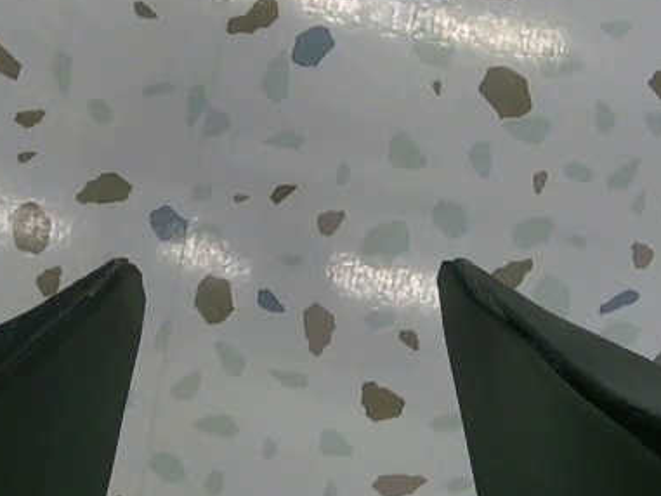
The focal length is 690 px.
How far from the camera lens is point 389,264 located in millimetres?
258

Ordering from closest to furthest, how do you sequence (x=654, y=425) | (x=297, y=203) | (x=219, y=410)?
(x=654, y=425)
(x=297, y=203)
(x=219, y=410)

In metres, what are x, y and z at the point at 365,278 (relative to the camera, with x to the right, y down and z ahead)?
(0.013, 0.011, 0.259)

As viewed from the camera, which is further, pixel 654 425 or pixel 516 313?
pixel 516 313

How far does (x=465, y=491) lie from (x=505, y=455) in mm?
198

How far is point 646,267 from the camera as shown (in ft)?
0.88

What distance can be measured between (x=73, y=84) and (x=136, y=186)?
0.04 metres

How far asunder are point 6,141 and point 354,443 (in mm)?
175

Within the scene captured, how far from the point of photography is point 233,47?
228 mm

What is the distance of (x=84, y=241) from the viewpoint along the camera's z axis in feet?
0.80

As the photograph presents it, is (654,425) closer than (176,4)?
Yes

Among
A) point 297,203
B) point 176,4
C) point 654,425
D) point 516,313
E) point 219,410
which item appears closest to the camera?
point 654,425

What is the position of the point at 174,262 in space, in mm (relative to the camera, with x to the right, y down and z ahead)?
(-57, 5, 249)

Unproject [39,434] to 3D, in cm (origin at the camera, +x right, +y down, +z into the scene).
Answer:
(-3.9, 2.5, 9.1)

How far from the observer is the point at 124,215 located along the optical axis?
0.794ft

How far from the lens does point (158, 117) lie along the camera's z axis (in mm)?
233

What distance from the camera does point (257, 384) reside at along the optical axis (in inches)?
10.53

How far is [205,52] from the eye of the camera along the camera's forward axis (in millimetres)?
228

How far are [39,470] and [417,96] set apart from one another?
0.18 meters

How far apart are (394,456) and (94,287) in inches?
7.49

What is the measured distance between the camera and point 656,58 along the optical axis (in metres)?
0.24

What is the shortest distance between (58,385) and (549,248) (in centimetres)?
20.6

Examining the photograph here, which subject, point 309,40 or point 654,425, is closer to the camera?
point 654,425
